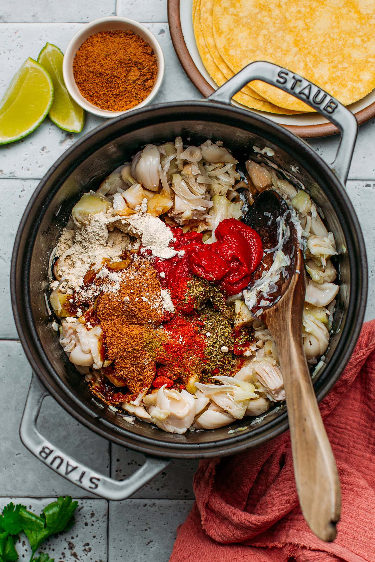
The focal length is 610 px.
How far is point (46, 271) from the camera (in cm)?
43.4
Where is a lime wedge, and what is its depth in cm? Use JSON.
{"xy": [61, 95], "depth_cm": 48.3}
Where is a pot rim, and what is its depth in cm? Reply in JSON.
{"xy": [232, 439], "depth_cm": 39.1}
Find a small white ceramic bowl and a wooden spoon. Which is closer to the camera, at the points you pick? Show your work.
Small white ceramic bowl: at (108, 27), depth: about 47.3 cm
Wooden spoon: at (297, 372), depth: about 36.1 cm
Compare the depths: 36.1 < 47.3
Answer: wooden spoon
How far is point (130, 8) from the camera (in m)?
0.49
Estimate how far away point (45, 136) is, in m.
0.49
